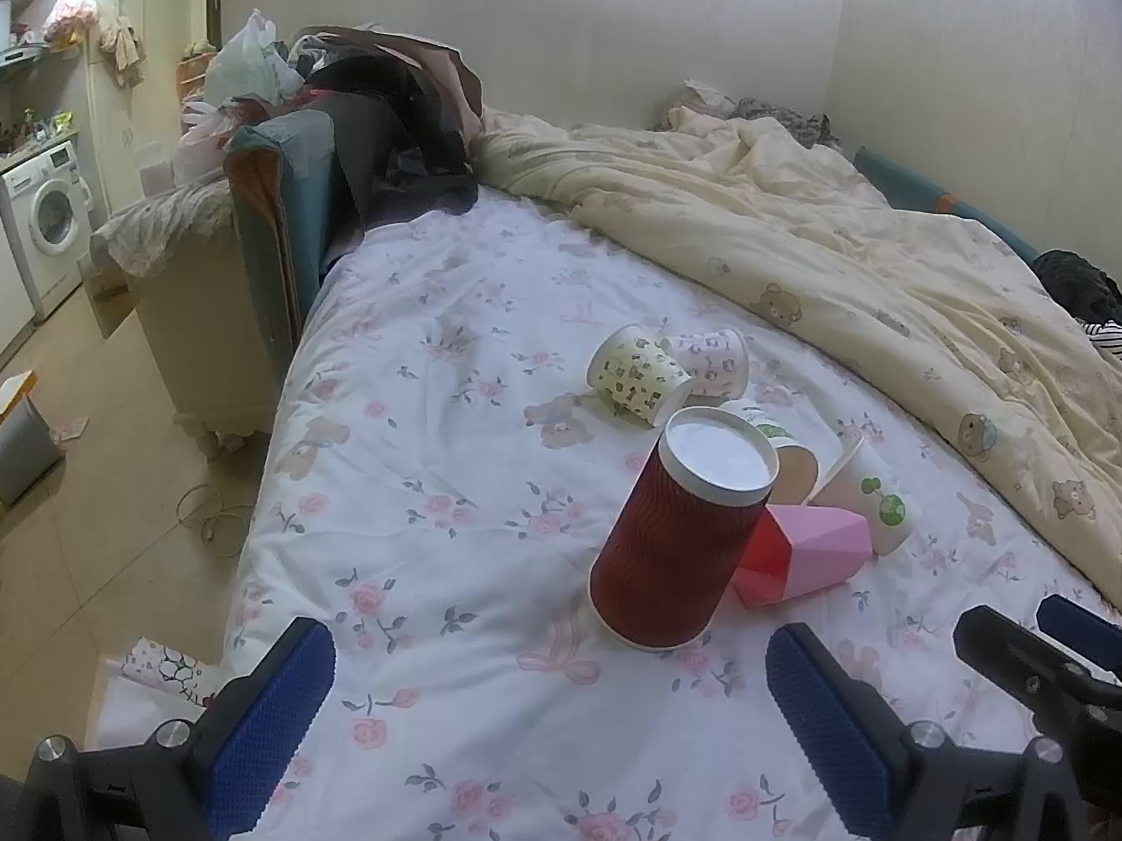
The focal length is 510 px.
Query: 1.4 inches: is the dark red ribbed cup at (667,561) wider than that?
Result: yes
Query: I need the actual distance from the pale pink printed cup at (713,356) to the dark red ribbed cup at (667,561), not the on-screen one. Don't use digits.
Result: ten inches
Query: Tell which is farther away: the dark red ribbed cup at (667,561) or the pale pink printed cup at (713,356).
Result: the pale pink printed cup
